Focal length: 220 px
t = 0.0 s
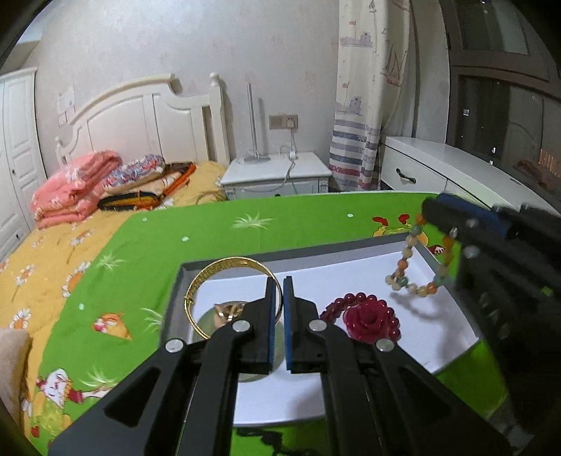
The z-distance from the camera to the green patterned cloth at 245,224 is 0.346 m.
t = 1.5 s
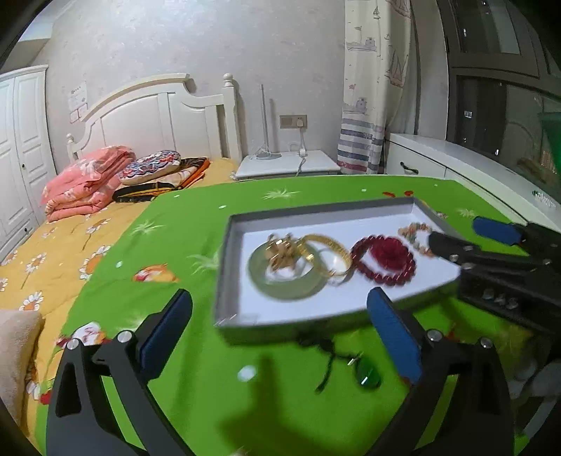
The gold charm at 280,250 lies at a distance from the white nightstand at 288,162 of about 0.991 m.
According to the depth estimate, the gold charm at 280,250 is 0.230 m from the camera.
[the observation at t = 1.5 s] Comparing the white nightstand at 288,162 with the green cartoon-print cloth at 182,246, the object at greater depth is the white nightstand.
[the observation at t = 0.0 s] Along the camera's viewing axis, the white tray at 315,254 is 0.246 m out.
